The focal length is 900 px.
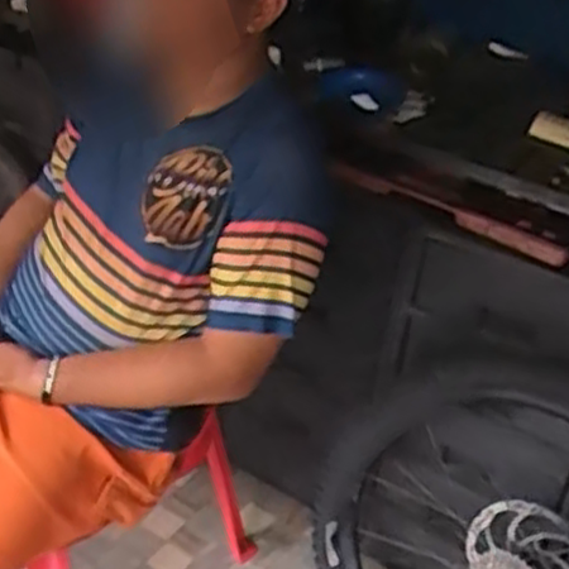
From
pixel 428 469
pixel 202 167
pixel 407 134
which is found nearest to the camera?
pixel 202 167

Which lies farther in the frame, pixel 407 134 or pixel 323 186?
pixel 407 134

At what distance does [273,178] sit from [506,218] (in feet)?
1.372

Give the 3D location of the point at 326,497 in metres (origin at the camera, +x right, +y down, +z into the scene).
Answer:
(0.069, 0.359, 1.549)

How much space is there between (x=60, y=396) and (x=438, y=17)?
0.908 metres

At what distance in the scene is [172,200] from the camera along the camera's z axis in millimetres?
1191

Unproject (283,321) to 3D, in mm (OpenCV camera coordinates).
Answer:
(-2, 50, 1215)

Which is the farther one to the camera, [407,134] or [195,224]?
[407,134]

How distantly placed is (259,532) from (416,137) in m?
0.877

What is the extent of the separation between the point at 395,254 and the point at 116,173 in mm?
478

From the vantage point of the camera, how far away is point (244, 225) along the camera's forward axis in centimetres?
117.3

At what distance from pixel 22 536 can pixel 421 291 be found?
0.719m

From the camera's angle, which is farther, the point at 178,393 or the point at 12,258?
the point at 12,258

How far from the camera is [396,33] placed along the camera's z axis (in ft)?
5.159

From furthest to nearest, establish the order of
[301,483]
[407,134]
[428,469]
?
[301,483] → [428,469] → [407,134]

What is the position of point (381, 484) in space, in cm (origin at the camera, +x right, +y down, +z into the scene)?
(17.0, 35.7, 165.3)

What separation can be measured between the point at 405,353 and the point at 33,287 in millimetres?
608

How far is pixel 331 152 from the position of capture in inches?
54.25

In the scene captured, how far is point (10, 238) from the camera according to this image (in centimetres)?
144.5

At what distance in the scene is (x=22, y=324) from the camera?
127.8 cm

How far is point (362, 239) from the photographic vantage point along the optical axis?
1497mm

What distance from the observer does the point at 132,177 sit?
1303 millimetres

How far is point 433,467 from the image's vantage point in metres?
1.616
